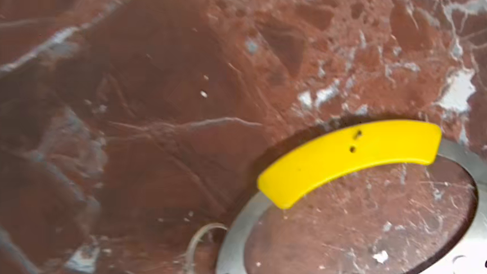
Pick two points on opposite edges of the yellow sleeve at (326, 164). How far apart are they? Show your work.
Actual size ≈ 8.3 cm
Opposite edges: (257, 186), (440, 129)
Size in the image = √((440 - 257)² + (186 - 129)²) = 192 px
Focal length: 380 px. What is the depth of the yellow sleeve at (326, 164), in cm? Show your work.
Depth = focal length × actual size / size in the image = 380 × 8.3 / 192 = 16.4 cm
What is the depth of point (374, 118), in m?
0.167
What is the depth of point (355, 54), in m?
0.165
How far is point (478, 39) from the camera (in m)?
0.174
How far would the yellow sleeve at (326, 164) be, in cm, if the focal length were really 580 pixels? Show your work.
Depth = focal length × actual size / size in the image = 580 × 8.3 / 192 = 25.1 cm
